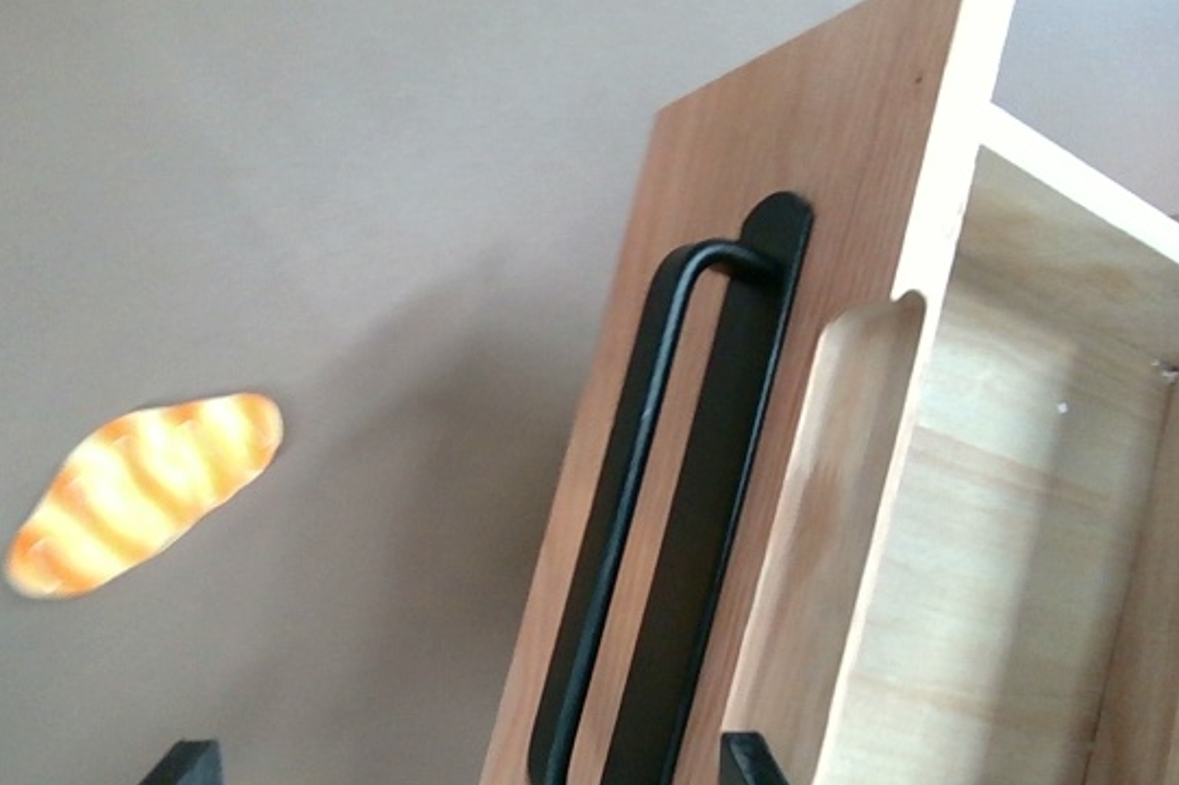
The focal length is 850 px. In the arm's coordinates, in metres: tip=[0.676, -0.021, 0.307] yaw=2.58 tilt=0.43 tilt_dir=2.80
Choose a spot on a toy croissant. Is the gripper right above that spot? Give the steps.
Toy croissant: at (157, 466)
Where the gripper would land: (265, 501)
Gap right in the image ≈ -0.051 m
Gap up in the image ≈ 0.023 m
Image right, in the arm's axes = (cos(yaw), sin(yaw)) = (cos(2.58), sin(2.58)) = (-0.846, 0.533)
Image up, in the arm's axes = (-sin(yaw), cos(yaw)) = (-0.533, -0.846)
Move = gap right × image right + gap up × image up = -0.051 × (-0.846, 0.533) + 0.023 × (-0.533, -0.846) = (0.031, -0.047) m
New position = tip + move = (0.676, -0.021) + (0.031, -0.047) = (0.707, -0.068) m
Distance to move = √(0.031² + (-0.047)²) = 0.056 m
Lined up (within 0.02 m)? 0.056 ≥ 0.02, so no
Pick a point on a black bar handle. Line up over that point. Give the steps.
Black bar handle: at (762, 266)
Where the gripper would land: (265, 501)
Gap right in the image ≈ 0.102 m
Gap up in the image ≈ 0.094 m
Image right, in the arm's axes = (cos(yaw), sin(yaw)) = (cos(2.58), sin(2.58)) = (-0.846, 0.533)
Image up, in the arm's axes = (-sin(yaw), cos(yaw)) = (-0.533, -0.846)
Move = gap right × image right + gap up × image up = 0.102 × (-0.846, 0.533) + 0.094 × (-0.533, -0.846) = (-0.136, -0.025) m
New position = tip + move = (0.676, -0.021) + (-0.136, -0.025) = (0.540, -0.046) m
Distance to move = √((-0.136)² + (-0.025)²) = 0.138 m
Lined up to begin with (within 0.02 m)? 0.138 ≥ 0.02, so no
